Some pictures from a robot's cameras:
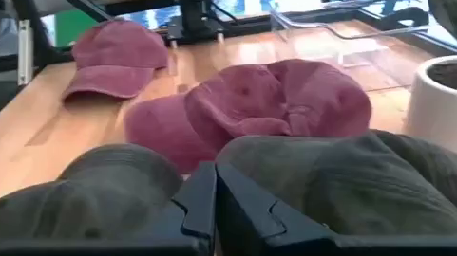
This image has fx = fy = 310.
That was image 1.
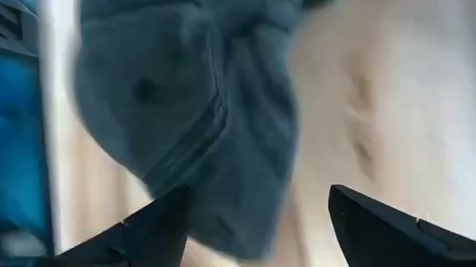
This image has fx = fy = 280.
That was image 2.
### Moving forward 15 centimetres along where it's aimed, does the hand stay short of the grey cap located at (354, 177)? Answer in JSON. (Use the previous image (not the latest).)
{"result": false}

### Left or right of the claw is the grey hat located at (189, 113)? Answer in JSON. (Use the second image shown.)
{"result": "left"}

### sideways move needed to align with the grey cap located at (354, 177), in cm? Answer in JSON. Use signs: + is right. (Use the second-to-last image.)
{"right_cm": 8.9}

